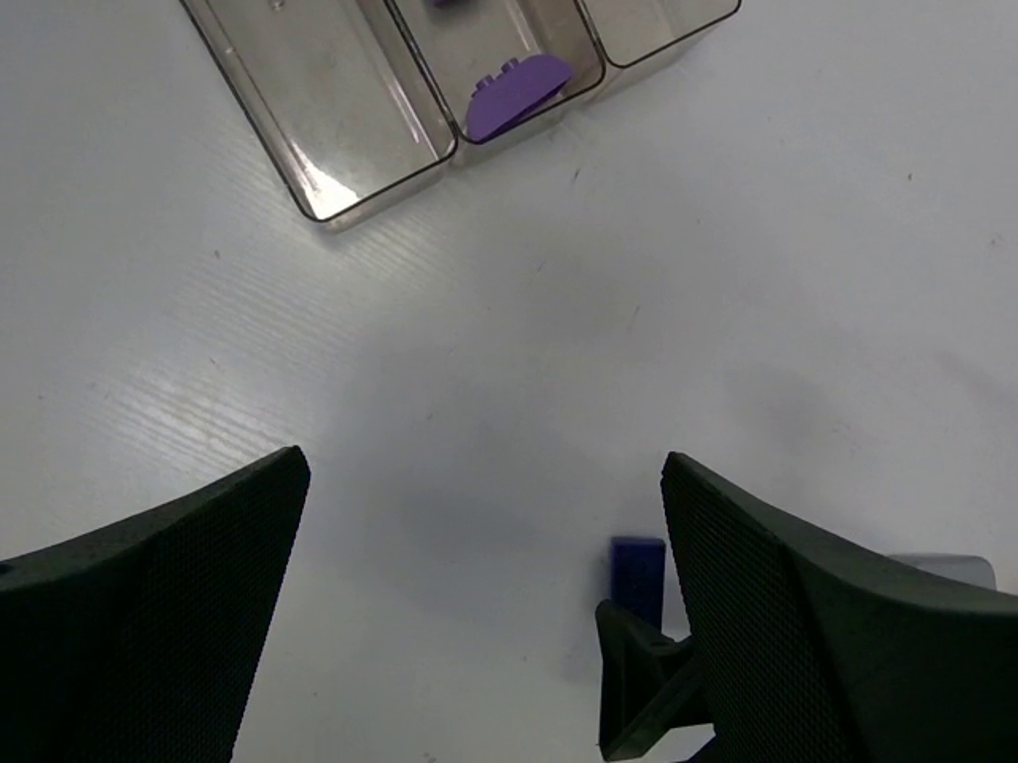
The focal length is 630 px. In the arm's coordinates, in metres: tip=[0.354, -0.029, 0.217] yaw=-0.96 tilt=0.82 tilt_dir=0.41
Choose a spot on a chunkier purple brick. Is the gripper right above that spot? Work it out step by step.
Chunkier purple brick: at (503, 99)
Spot straight below the gripper: (421, 387)
Gap right in the picture ≈ 0.035 m
Gap up in the picture ≈ 0.144 m
Picture right, in the arm's axes = (cos(yaw), sin(yaw)) = (cos(-0.96), sin(-0.96)) = (0.574, -0.819)
Picture up, in the arm's axes = (-sin(yaw), cos(yaw)) = (0.819, 0.574)
Move = gap right × picture right + gap up × picture up = 0.035 × (0.574, -0.819) + 0.144 × (0.819, 0.574) = (0.138, 0.054) m
Goal = tip + move = (0.354, -0.029) + (0.138, 0.054) = (0.492, 0.025) m
Distance to move = √(0.138² + 0.054²) = 0.148 m
Lined up (within 0.02 m)? 0.148 ≥ 0.02, so no
